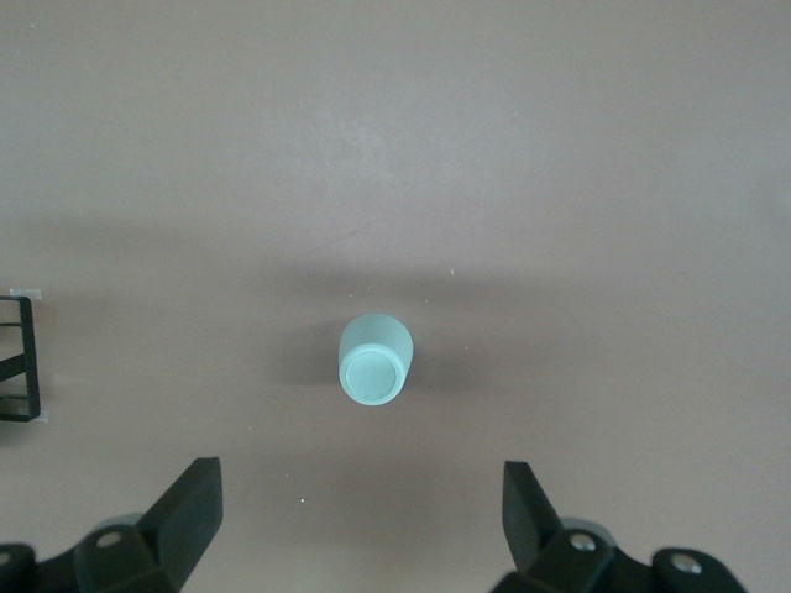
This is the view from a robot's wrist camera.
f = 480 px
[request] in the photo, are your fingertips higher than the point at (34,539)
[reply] yes
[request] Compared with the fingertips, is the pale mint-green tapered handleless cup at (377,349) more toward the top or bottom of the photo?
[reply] top
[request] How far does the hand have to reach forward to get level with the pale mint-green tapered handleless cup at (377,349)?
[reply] 9.6 in
